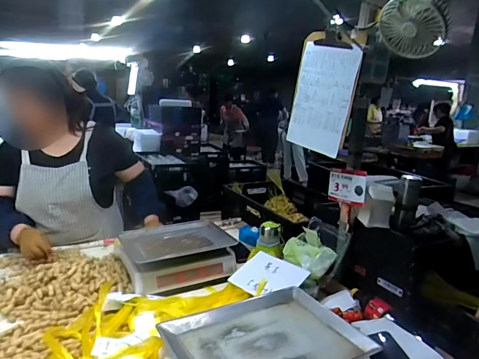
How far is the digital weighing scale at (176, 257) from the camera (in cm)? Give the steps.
Edges: (119, 258), (238, 242)
Physical size: about 38.9 cm
Size in the image = sqrt((238 - 119)^2 + (258 - 242)^2) = 120 px
Focal length: about 370 px
Distance from the camera = focal length * physical size / size in the image = 370 * 38.9 / 120 = 119.9 cm
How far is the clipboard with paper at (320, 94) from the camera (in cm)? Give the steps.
Edges: (344, 35), (320, 153)
Physical size: about 33.6 cm
Size in the image = sqrt((344 - 320)^2 + (153 - 35)^2) = 120 px
Distance from the camera = focal length * physical size / size in the image = 370 * 33.6 / 120 = 103.6 cm
